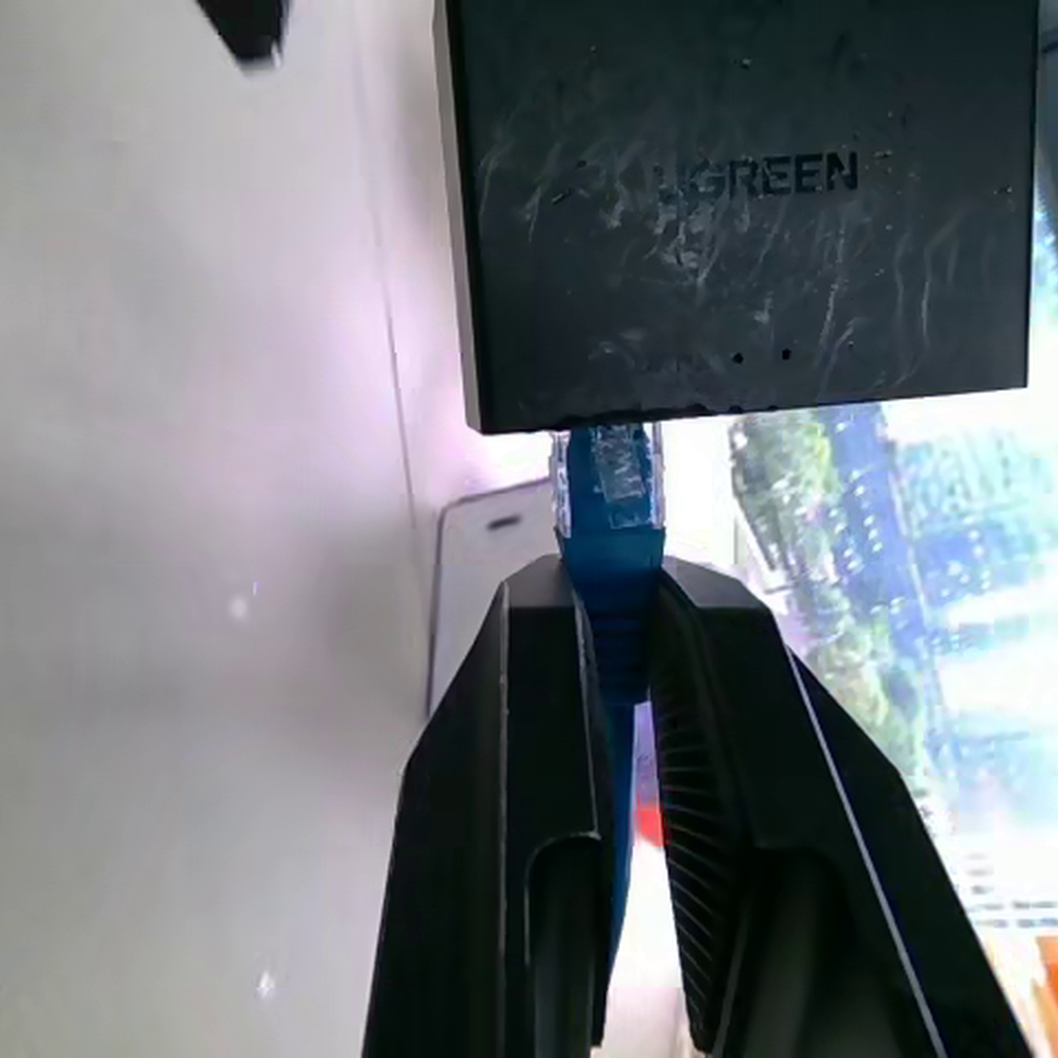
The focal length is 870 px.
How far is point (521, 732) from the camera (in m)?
0.067
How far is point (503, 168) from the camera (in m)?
0.073
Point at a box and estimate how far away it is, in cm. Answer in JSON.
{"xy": [739, 199], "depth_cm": 7.3}
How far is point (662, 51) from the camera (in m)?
0.071
